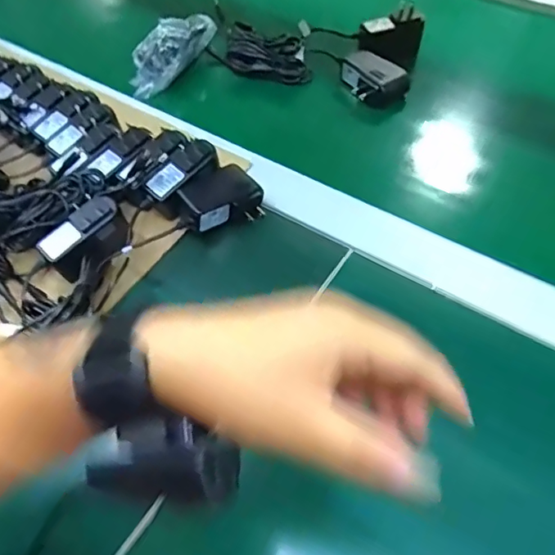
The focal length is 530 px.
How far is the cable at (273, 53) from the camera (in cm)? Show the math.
Edges: (225, 52), (312, 73)
Physical size ≈ 10.2 cm
Apparent size = √((312 - 225)² + (73 - 52)²) = 89 px
Depth = focal length × physical size / apparent size = 530 × 10.2 / 89 = 60.7 cm
